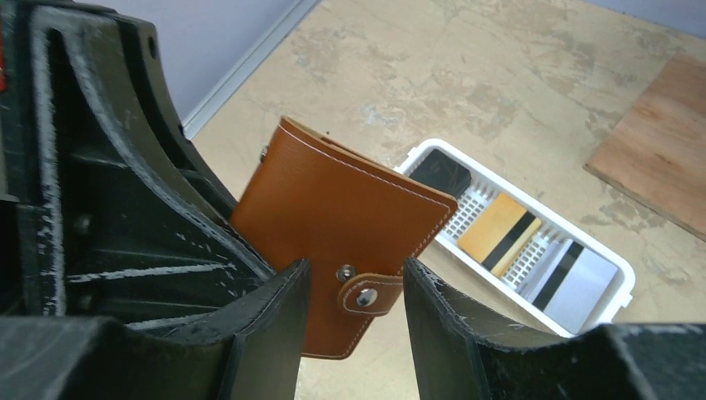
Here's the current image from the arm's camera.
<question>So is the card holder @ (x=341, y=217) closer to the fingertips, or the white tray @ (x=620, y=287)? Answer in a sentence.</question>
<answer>Of the card holder @ (x=341, y=217) and the white tray @ (x=620, y=287), the one with less distance to the fingertips is the card holder.</answer>
